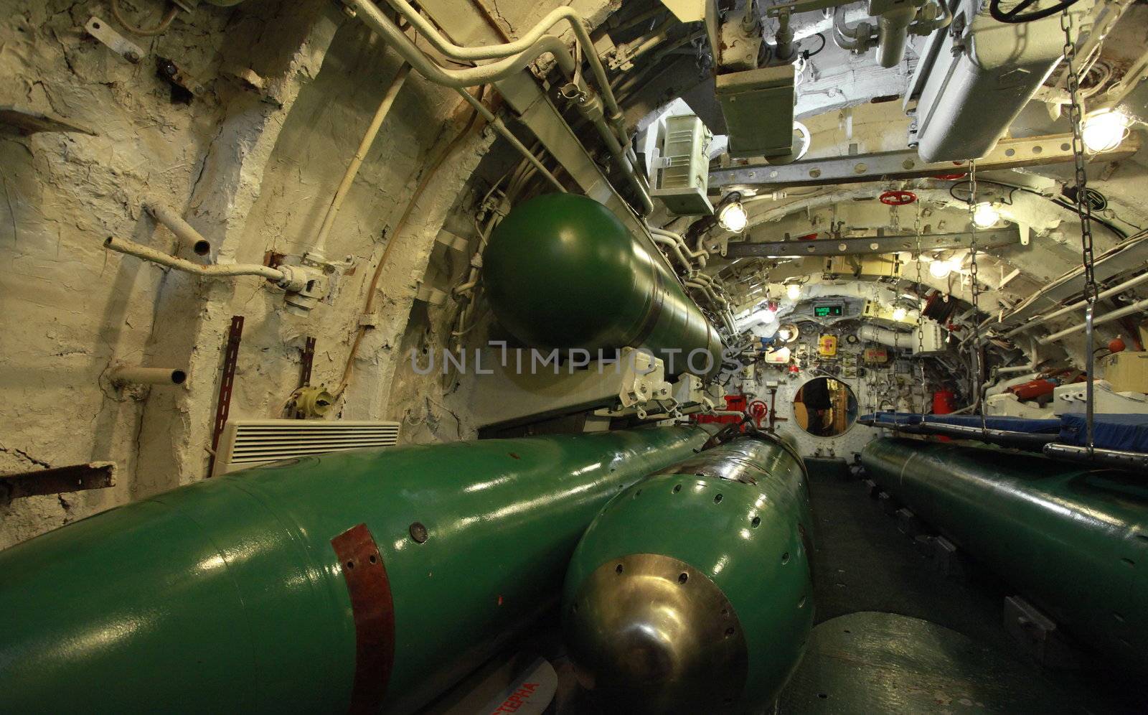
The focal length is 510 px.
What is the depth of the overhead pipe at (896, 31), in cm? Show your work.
Edges: (903, 2), (882, 67)
True size ≈ 34.5 cm
Apparent size = √((903 - 882)² + (67 - 2)²) = 68 px
Distance from the camera = focal length × true size / apparent size = 510 × 34.5 / 68 = 258.8 cm
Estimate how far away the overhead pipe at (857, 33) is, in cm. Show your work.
Edges: (832, 18), (876, 43)
True size ≈ 30.6 cm
Apparent size = √((876 - 832)² + (43 - 18)²) = 51 px
Distance from the camera = focal length × true size / apparent size = 510 × 30.6 / 51 = 306.0 cm
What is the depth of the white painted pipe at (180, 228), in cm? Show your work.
Edges: (146, 200), (209, 254)
True size ≈ 29.1 cm
Apparent size = √((209 - 146)² + (254 - 200)²) = 83 px
Distance from the camera = focal length × true size / apparent size = 510 × 29.1 / 83 = 178.8 cm
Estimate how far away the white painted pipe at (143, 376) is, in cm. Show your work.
Edges: (108, 375), (187, 377)
True size ≈ 27.4 cm
Apparent size = √((187 - 108)² + (377 - 375)²) = 79 px
Distance from the camera = focal length × true size / apparent size = 510 × 27.4 / 79 = 176.9 cm
